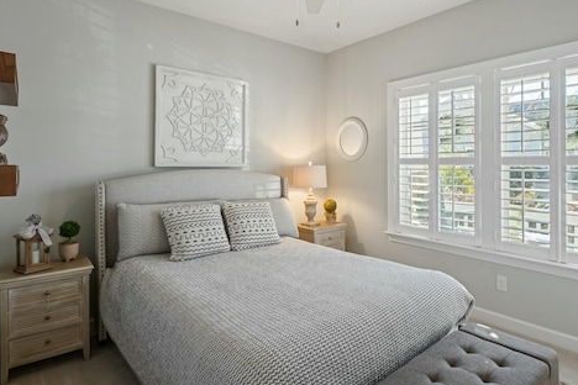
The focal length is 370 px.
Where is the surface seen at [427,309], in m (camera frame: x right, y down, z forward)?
(0.73, 0.60, 1.92)

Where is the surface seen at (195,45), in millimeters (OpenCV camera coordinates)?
(-876, -1411, 3557)

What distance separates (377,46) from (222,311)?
3.24 meters

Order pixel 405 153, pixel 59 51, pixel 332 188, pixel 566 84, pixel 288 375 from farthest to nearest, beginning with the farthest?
pixel 332 188 → pixel 405 153 → pixel 59 51 → pixel 566 84 → pixel 288 375

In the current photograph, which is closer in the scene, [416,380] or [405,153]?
[416,380]

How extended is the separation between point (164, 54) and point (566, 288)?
3.76 metres

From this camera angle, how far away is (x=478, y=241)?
122 inches

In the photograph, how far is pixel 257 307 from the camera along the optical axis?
1840mm

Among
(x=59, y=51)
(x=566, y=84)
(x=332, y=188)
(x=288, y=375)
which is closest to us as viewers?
(x=288, y=375)

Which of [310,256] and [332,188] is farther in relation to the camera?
[332,188]

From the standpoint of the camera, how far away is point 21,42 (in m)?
2.80

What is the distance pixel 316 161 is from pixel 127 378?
286 centimetres

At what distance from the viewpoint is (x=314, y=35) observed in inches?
155

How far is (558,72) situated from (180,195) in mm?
3145

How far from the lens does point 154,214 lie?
9.85ft

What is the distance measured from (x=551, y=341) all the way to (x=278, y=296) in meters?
2.21

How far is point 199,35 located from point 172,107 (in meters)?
0.78

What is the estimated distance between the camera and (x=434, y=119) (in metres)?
3.38

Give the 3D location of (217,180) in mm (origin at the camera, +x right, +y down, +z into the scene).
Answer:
(-652, -118, 3563)

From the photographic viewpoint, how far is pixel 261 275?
2341 millimetres

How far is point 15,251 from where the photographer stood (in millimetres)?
2869

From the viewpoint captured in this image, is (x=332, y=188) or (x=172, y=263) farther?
(x=332, y=188)

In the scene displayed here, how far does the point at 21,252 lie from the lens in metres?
2.69
